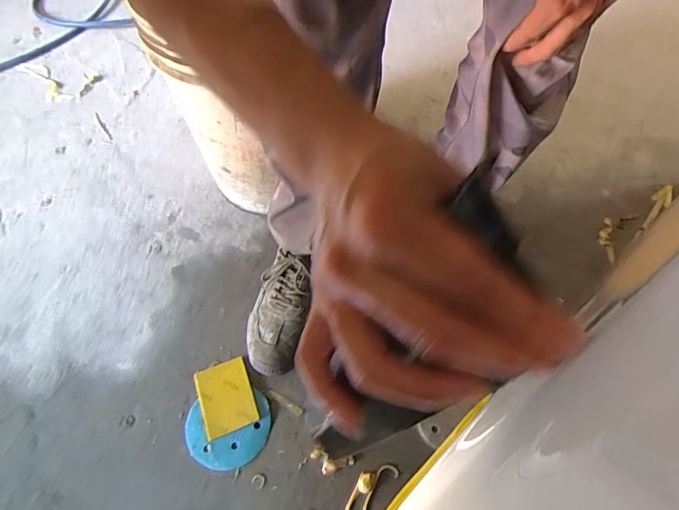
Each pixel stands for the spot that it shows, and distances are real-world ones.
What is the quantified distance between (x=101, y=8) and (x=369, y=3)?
108.0cm

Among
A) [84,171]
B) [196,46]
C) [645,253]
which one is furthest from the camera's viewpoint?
[84,171]

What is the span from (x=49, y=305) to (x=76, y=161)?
32.0 centimetres

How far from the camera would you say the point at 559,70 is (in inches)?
17.64

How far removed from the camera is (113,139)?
0.90m

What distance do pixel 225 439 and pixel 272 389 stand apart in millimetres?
91

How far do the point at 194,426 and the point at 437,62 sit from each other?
90.2 cm

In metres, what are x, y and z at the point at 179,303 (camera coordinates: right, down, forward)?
(-0.261, 0.079, 0.710)

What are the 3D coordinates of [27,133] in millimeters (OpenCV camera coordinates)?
(-644, -251, 896)

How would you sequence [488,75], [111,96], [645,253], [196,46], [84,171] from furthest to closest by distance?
1. [111,96]
2. [84,171]
3. [488,75]
4. [196,46]
5. [645,253]

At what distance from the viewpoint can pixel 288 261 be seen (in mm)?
645

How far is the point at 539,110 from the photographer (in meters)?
0.51

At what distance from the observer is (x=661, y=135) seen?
2.947ft

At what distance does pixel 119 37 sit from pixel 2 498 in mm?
986

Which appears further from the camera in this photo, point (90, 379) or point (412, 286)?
point (90, 379)

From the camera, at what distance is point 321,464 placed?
23.32 inches

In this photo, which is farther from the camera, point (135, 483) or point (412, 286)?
point (135, 483)

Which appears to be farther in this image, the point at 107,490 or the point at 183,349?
the point at 183,349

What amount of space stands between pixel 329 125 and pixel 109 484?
589 mm

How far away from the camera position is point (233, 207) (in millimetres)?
806

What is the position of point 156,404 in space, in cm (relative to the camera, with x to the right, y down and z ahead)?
(-26.3, 21.6, 62.5)

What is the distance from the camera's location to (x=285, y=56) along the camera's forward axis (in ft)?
0.77

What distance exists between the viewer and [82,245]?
75.3 cm
